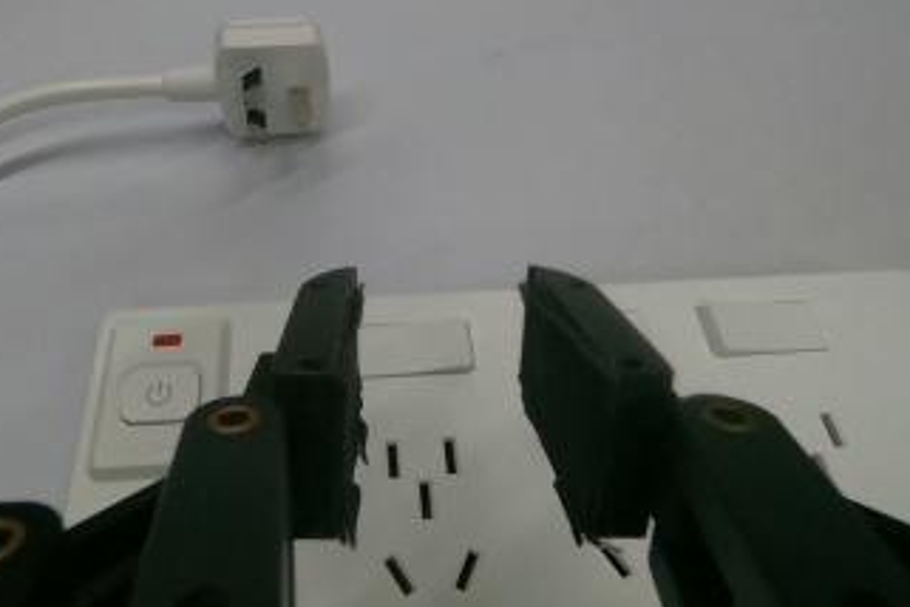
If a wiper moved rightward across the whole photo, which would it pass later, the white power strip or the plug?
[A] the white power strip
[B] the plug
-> A
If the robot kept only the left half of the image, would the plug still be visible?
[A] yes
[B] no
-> A
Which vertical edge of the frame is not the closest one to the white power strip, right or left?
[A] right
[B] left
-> B
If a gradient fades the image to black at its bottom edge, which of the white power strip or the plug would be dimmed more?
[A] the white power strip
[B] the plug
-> A
